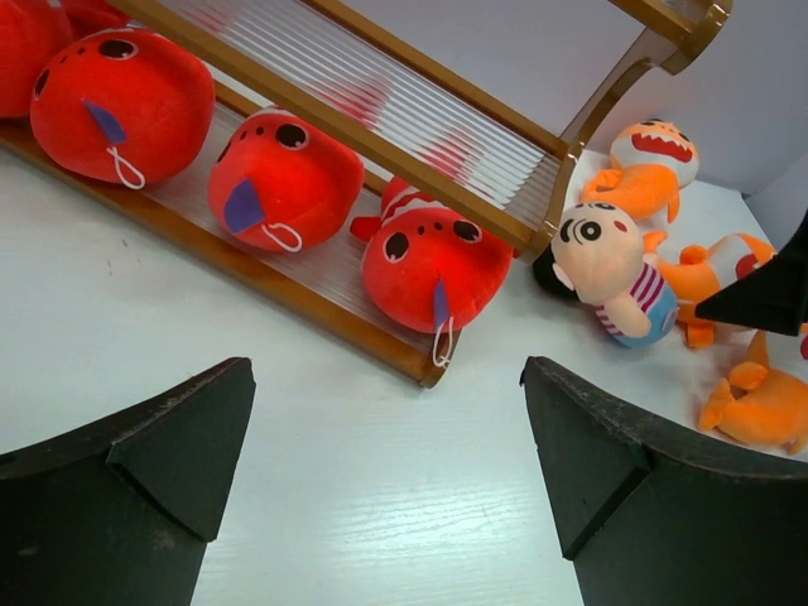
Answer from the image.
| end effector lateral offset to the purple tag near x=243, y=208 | 10.2 cm left. |
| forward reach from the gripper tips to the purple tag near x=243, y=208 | 17.4 cm. |
